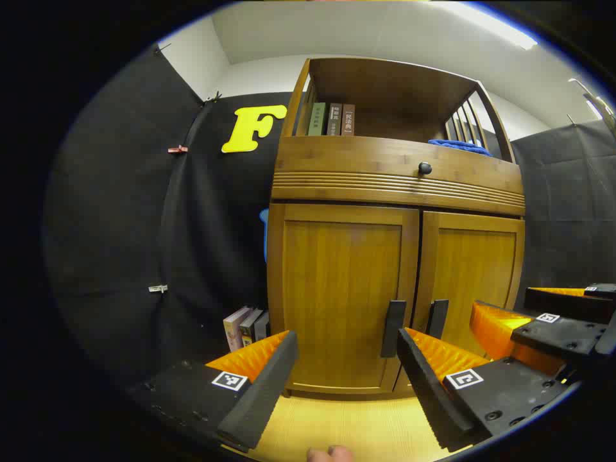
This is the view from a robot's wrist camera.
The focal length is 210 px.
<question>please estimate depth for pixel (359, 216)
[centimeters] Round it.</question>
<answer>approximately 36 centimeters</answer>
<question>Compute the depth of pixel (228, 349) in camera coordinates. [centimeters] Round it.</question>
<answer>approximately 85 centimeters</answer>
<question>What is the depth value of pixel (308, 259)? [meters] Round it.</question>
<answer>approximately 0.37 meters</answer>
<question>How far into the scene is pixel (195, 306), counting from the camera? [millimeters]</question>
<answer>approximately 823 millimeters</answer>
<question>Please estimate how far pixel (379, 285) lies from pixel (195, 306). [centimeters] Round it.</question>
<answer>approximately 88 centimeters</answer>
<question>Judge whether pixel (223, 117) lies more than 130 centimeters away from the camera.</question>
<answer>no</answer>
